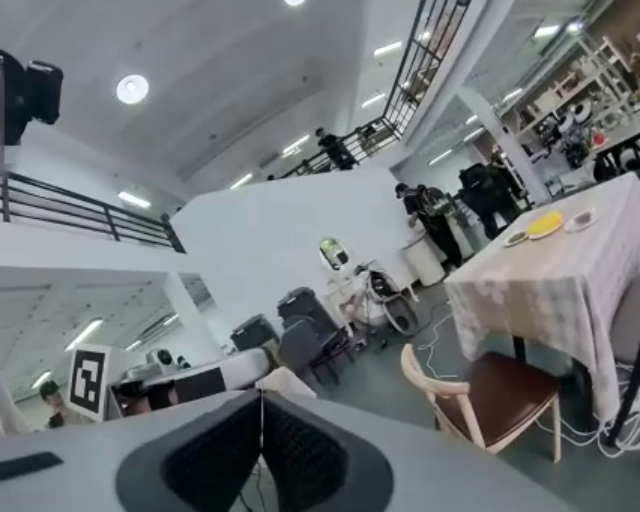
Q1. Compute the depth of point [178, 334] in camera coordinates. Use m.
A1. About 4.167 meters.

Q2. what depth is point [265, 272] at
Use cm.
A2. About 373.6 centimeters.

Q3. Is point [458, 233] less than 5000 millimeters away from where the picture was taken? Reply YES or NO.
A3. YES.

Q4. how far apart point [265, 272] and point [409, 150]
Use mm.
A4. About 4563 millimeters.

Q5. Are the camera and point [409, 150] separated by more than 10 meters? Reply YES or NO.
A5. NO.

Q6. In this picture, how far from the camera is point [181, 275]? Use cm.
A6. About 325.8 centimeters.

